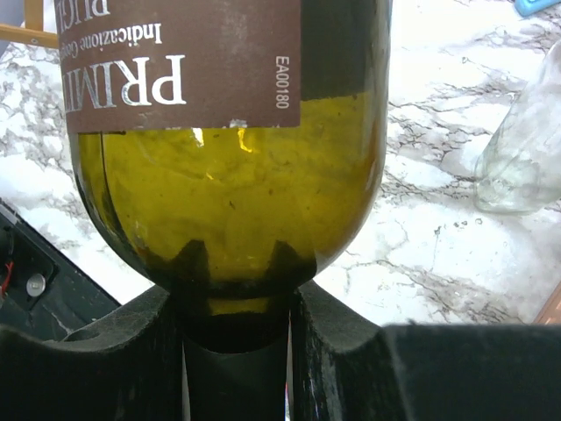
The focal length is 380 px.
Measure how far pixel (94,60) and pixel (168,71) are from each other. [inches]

0.6 in

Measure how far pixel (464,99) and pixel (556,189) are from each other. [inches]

5.9 in

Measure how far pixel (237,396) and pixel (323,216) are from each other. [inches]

2.2 in

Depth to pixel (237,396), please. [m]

0.096 m

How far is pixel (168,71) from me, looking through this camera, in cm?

6.2 cm

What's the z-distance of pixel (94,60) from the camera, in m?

0.066 m

